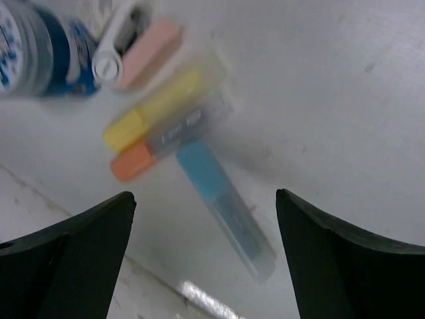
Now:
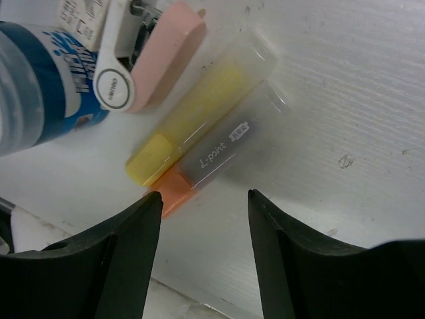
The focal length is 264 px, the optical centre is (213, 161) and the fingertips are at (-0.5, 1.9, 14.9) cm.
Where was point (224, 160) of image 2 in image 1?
[180, 139]
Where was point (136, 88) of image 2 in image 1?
[124, 71]
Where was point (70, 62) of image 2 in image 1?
[79, 43]
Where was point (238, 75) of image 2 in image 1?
[199, 77]
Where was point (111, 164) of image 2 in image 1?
[92, 131]
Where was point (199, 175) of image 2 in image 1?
[159, 148]
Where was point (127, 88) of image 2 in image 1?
[117, 70]
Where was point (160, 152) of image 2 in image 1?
[132, 125]
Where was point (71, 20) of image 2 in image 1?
[86, 14]
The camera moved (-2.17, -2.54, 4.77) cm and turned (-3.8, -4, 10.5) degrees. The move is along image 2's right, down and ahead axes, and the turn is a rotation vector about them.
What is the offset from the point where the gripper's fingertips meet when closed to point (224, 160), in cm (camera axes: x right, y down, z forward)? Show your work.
Match in image 1: (180, 139)
Lens distortion: small
Without the rotation = (180, 139) rotated by (3.8, 4, -10.5) degrees = (193, 126)
Disparity in y = 126 − 160 = -34 px
Pixels from centre = 126 − 161 = -35 px
Depth = (focal length × move down − pixels from centre × move ahead) / disparity = (264 × (-2.54) − (-35) × 4.77) / (-34) = (-670.56 − (-166.95)) / (-34) = -503.61 / (-34) = 14.8 cm
Right of the camera = (x − centre x) × depth / focal length = (224 − 213) × 14.8 / 264 = 0.6 cm
Down from the camera = (y − centre y) × depth / focal length = (160 − 161) × 14.8 / 264 = -0.1 cm
Offset = (right, down, depth) − fingertips = (0.6, -0.1, 14.8) − (-0.5, 1.9, 14.9) = (1.1, -2.0, -0.1) cm
Between the fingers? maybe
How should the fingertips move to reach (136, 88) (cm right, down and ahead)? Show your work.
Match in image 1: (124, 71)
Lens distortion: small
Without the rotation = (124, 71) rotated by (3.8, 4, -10.5) degrees = (126, 70)
Disparity in y = 70 − 88 = -18 px
Pixels from centre = 70 − 161 = -91 px
Depth = (focal length × move down − pixels from centre × move ahead) / disparity = (264 × (-2.54) − (-91) × 4.77) / (-18) = (-670.56 − (-434.07)) / (-18) = -236.49 / (-18) = 13.1 cm
Right of the camera = (x − centre x) × depth / focal length = (136 − 213) × 13.1 / 264 = -3.8 cm
Down from the camera = (y − centre y) × depth / focal length = (88 − 161) × 13.1 / 264 = -3.6 cm
Offset = (right, down, depth) − fingertips = (-3.8, -3.6, 13.1) − (-0.5, 1.9, 14.9) = (-3.3, -5.5, -1.8) cm
Between the fingers? no
